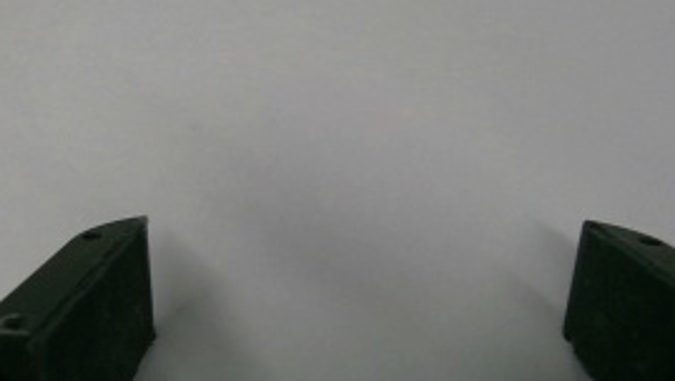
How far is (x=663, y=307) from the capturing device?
0.066m

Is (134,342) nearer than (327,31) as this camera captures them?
Yes

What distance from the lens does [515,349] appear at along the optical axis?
0.344 feet

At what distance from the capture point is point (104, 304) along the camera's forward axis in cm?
7.2

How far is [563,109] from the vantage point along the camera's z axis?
0.436 ft

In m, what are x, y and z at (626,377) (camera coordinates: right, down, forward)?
(0.038, 0.025, 0.073)

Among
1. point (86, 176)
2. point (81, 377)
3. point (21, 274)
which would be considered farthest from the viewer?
point (86, 176)

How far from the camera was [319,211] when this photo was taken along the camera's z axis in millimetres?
117

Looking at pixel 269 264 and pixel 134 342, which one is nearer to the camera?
pixel 134 342

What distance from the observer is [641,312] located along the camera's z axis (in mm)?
70

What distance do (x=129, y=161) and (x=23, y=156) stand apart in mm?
24

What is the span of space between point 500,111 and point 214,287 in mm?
77

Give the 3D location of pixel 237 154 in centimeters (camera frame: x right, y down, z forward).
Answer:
(-2.3, -0.8, 12.3)

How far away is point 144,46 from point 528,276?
0.106 meters

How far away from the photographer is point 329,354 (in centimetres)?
10.2

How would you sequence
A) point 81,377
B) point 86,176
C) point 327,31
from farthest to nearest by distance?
point 327,31 → point 86,176 → point 81,377

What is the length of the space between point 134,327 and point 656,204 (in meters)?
0.109

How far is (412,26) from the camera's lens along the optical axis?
14.4 cm

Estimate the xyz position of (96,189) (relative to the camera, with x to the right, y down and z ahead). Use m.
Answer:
(-0.053, 0.000, 0.117)

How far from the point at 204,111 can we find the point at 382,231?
51mm

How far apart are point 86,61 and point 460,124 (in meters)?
0.093

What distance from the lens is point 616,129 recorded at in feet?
0.430

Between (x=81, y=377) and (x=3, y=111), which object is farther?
(x=3, y=111)
